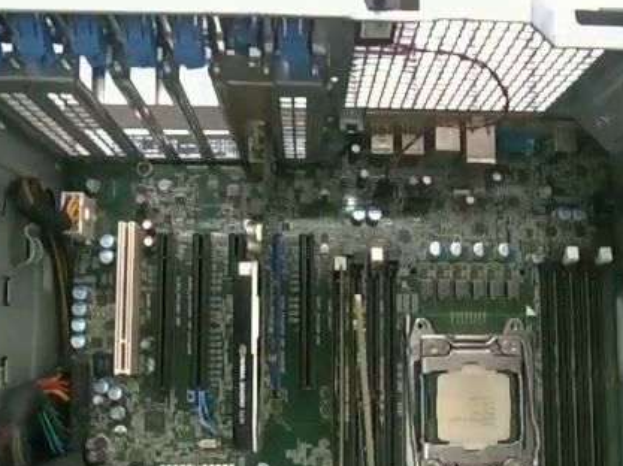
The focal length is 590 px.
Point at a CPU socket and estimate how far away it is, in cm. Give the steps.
Position in the image: (469, 417)
Edges: (408, 407), (534, 407)
Apparent size = 534 - 408 = 126 px
Real size: about 7.4 cm
Distance from the camera = focal length * real size / apparent size = 590 * 7.4 / 126 = 34.7 cm
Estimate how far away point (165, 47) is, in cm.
23.6
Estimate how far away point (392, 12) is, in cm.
20.7
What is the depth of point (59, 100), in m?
0.261
